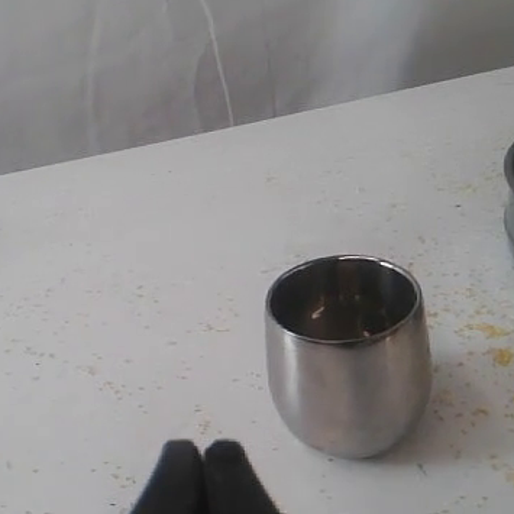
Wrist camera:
Is the cup seen at (349, 354) more than 4 inches wide, edge to edge?
No.

Estimate depth: the cup seen at (349, 354). (in inches) No need to be exact. Say it as you would aloud.
Eleven inches.

